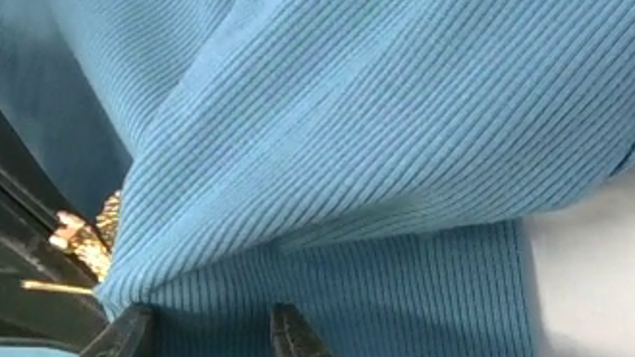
So if I just push forward from here, do I pass within 1.2 inches of the fabric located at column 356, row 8? Answer: no
Looking down the gripper's axis, how far ahead of the tips is the fabric? A rough figure will do. Don't use digits. Answer: one inch
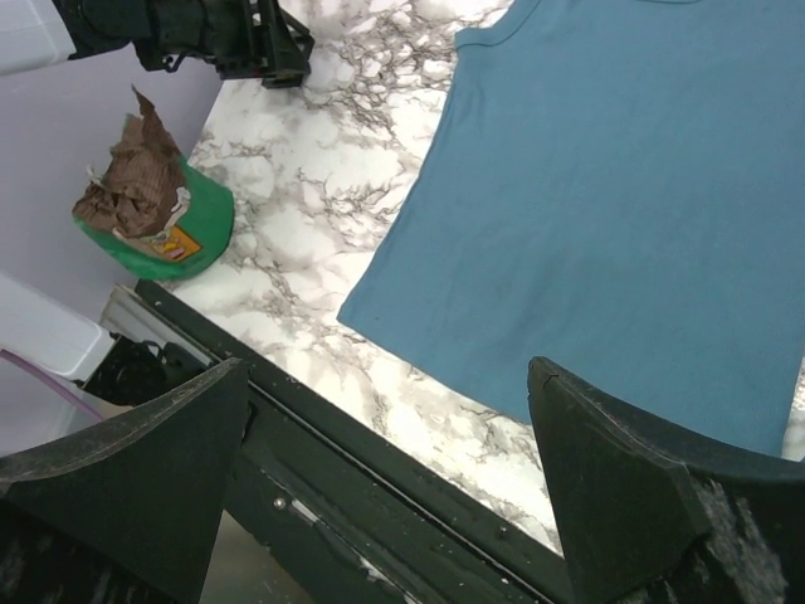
Looking down the gripper's axis, how far ahead of the tips is the blue clothing? A rough figure will do. Don't use digits. Answer: nine inches
